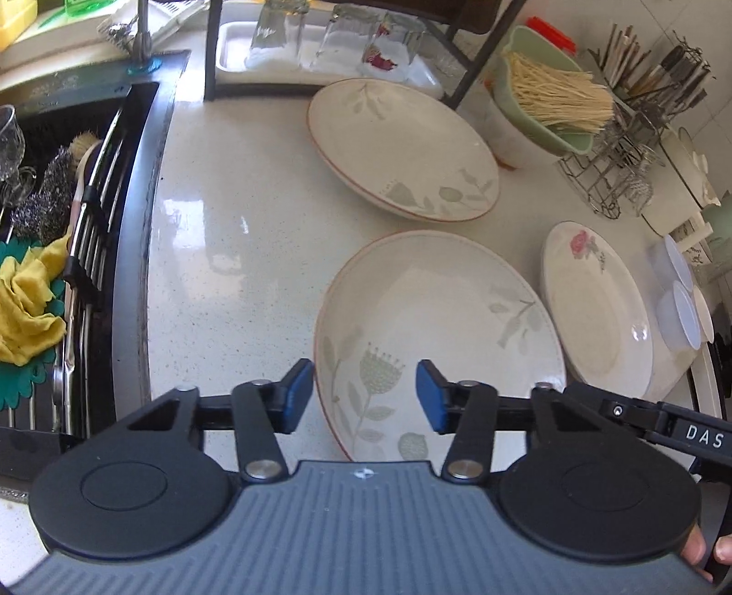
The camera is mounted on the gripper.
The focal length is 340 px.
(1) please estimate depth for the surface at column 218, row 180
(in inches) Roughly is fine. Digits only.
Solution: 9
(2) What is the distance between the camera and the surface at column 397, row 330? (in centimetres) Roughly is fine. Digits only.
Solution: 22
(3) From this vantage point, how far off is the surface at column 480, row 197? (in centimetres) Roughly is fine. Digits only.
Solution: 29
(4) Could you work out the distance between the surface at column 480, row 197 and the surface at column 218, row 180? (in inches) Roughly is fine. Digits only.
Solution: 9
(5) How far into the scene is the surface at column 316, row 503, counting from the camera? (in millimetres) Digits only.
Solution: 49
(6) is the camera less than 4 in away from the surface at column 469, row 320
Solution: nope
